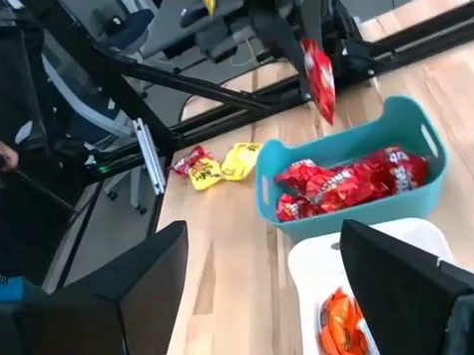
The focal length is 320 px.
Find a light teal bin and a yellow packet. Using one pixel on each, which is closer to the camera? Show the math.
Light teal bin: pixel (403, 128), depth: about 40.1 cm
Yellow packet: pixel (242, 157), depth: about 56.0 cm
Compare the depths: 40.1 < 56.0
Closer to the camera: light teal bin
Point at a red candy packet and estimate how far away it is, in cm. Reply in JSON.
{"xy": [318, 67], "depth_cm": 30.7}
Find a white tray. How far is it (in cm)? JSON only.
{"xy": [314, 261], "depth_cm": 33.6}
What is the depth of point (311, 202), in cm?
40.2
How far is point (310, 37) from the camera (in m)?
0.305
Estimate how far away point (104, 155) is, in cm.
79.6
